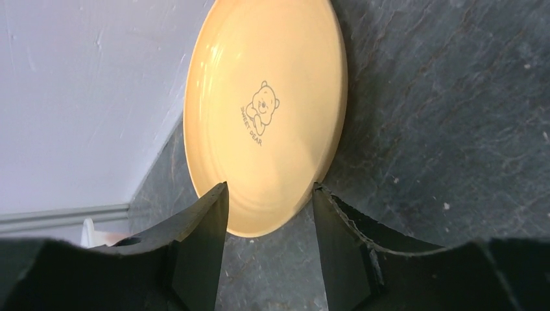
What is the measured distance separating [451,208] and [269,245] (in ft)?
0.46

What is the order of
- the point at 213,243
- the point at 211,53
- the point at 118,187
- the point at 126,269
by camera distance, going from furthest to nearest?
the point at 118,187
the point at 211,53
the point at 213,243
the point at 126,269

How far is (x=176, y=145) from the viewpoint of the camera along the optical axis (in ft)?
1.25

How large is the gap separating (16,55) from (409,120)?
0.34m

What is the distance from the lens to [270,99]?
0.707ft

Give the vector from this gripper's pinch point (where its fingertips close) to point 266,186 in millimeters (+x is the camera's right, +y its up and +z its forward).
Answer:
(-4, -6, 68)

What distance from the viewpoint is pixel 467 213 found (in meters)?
0.12

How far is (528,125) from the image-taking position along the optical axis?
0.11m

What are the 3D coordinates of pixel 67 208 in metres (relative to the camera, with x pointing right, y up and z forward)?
(-0.428, -0.109, 0.576)

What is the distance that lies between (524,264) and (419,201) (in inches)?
4.48

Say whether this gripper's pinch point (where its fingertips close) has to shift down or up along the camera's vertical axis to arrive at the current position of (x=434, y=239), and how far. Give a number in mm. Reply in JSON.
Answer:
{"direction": "down", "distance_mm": 23}

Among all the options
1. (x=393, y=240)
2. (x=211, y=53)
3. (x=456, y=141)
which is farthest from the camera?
(x=211, y=53)

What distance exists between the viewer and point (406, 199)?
0.14m

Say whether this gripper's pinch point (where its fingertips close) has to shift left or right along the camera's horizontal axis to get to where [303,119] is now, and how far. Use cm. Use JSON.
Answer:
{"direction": "right", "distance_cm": 2.2}

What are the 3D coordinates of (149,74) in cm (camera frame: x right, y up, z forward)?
(-14.7, 9.7, 33.0)

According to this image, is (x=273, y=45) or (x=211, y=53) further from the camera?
(x=211, y=53)

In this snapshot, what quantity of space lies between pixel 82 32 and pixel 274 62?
0.632 ft

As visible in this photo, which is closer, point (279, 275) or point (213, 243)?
point (213, 243)

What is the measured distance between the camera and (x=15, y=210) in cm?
51.8

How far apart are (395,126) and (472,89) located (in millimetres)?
37

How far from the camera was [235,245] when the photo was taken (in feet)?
0.87

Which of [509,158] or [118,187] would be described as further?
[118,187]

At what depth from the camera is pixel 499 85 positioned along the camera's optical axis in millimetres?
114

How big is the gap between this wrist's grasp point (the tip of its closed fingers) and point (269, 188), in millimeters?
66

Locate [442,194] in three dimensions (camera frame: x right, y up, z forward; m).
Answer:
(0.079, -0.018, 0.130)

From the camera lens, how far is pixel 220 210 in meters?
0.12

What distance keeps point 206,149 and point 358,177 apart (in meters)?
0.16
